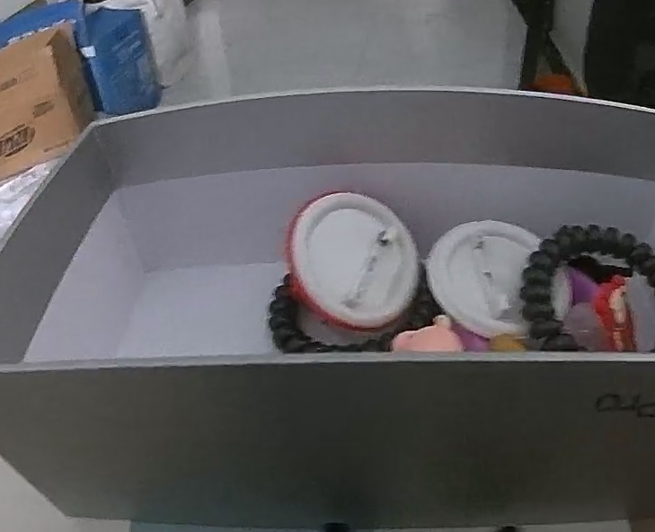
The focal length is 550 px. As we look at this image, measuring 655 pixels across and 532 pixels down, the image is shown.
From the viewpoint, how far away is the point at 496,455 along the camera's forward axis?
91 millimetres

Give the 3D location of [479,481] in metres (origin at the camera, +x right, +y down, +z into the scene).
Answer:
(0.029, 0.041, 0.099)

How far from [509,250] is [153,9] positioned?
1.385m

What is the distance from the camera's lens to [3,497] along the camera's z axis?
0.443 feet

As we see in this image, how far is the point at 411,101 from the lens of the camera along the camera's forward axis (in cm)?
15.0

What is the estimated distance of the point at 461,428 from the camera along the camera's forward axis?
0.087 meters

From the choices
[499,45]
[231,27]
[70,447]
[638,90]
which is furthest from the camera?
[231,27]

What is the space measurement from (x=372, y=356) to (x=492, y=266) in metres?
0.089

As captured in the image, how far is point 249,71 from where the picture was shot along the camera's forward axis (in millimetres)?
1460

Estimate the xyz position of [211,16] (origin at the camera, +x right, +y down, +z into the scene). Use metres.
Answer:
(-0.472, -0.992, 1.989)

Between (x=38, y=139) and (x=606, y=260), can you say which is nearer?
(x=606, y=260)

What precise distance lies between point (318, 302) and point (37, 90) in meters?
0.965

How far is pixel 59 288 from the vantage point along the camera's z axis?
0.140 m

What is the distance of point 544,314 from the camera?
0.138 metres

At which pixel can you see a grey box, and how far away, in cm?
(329, 425), 8.8 cm

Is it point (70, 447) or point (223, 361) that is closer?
point (223, 361)

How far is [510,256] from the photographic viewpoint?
0.158 meters

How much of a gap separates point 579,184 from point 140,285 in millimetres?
148
